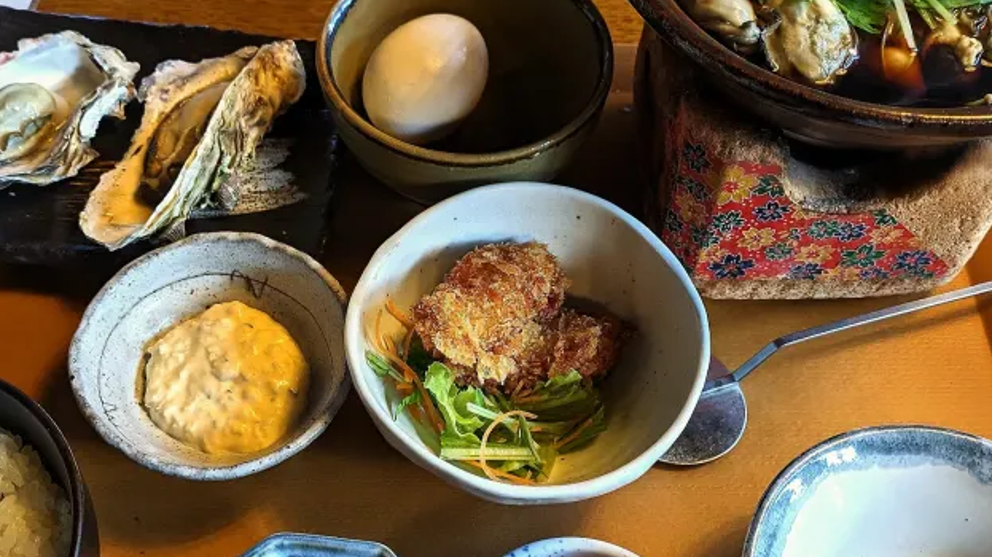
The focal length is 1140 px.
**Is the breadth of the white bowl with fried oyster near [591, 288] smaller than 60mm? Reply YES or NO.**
NO

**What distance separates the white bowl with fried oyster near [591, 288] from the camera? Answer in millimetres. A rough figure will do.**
The camera is 441mm from the white bowl with fried oyster near [591, 288].

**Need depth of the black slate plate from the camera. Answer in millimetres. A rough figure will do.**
458mm.

